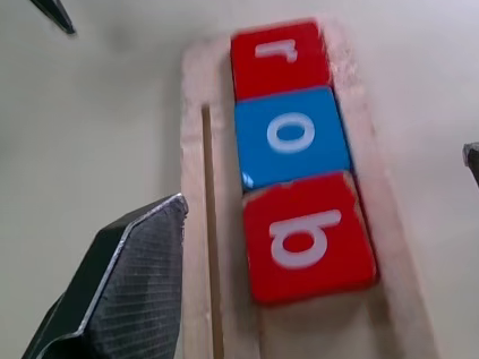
**Would the blue letter block located at <290, 133> go between two walls 55 millimeters apart?
1: No 2: Yes**
2

**In this image, which is closer: the blue letter block located at <290, 133> or the wooden tray located at <247, 350>?
1: the blue letter block 2: the wooden tray**
2

**Distance from the blue letter block located at <290, 133> to the wooden tray located at <247, 350>?
1: 35 millimeters 2: 20 millimeters 3: 11 millimeters 4: 61 millimeters**
4

